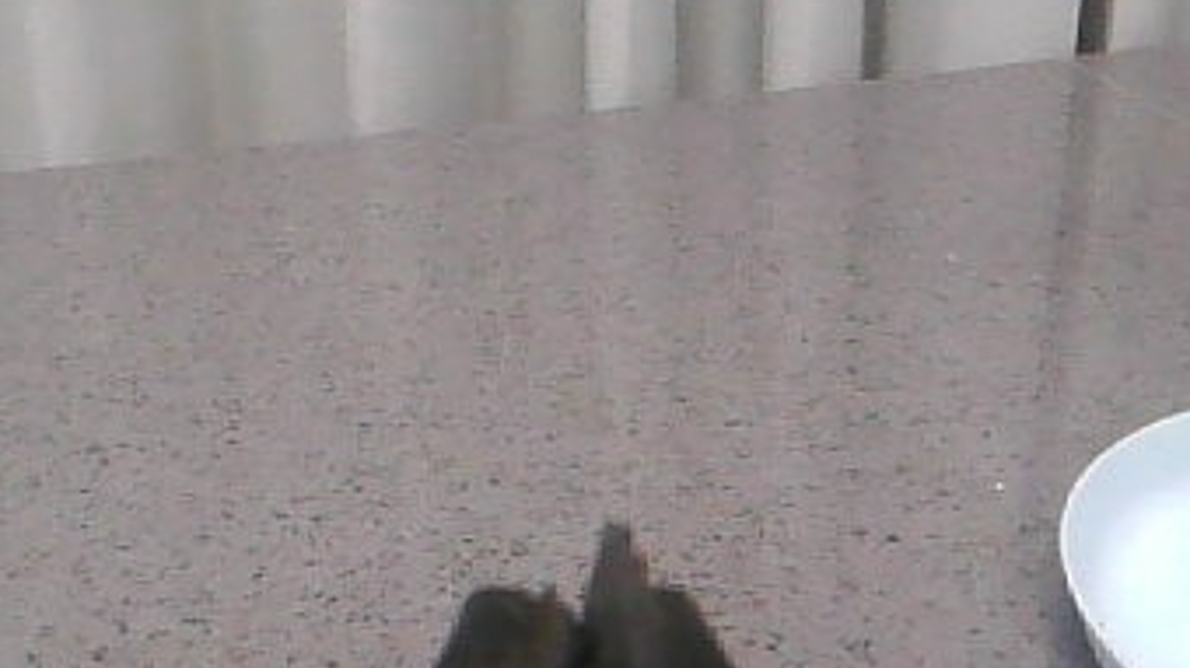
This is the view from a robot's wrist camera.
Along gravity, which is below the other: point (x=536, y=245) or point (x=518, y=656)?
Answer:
point (x=536, y=245)
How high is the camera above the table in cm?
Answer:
24.5
